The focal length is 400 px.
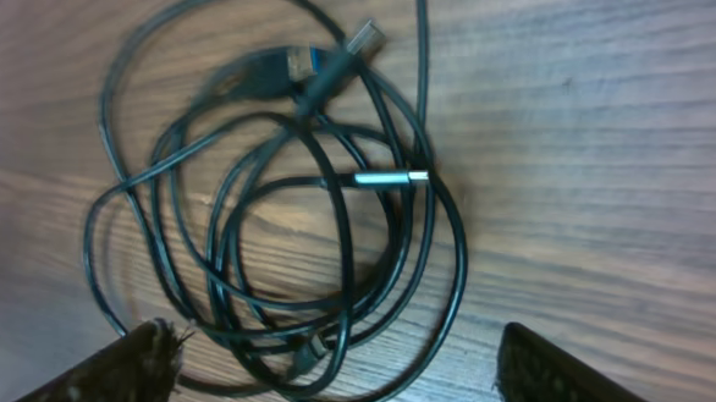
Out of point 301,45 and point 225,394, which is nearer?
point 301,45

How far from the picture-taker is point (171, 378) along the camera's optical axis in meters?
0.090

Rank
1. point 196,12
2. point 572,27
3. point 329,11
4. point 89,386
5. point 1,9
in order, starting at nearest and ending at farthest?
point 89,386 < point 572,27 < point 329,11 < point 196,12 < point 1,9

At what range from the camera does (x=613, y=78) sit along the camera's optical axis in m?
0.156

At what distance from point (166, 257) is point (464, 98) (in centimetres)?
18.3

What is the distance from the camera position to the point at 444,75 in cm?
17.3

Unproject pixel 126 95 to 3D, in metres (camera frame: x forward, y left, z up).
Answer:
(0.224, 0.135, 0.061)

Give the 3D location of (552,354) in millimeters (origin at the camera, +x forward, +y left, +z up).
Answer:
(77, -37, -30)

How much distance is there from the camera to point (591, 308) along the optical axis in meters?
0.168

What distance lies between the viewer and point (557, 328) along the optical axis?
172 mm

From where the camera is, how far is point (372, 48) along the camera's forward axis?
0.593 ft

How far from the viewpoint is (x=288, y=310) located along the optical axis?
199 millimetres

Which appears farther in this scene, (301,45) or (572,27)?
(301,45)

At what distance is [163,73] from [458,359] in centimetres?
21.4

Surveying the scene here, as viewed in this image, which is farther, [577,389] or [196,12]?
[196,12]

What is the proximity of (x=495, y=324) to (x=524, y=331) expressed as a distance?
99 millimetres

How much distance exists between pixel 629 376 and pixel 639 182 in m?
0.080

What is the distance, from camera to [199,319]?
224mm

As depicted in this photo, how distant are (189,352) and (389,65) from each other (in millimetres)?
197

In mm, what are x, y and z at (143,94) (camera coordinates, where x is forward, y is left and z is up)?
(220, 123, 61)

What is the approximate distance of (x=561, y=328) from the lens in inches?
6.77

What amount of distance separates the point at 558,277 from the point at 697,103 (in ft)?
0.270

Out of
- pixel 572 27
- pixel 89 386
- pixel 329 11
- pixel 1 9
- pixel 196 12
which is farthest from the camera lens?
pixel 1 9
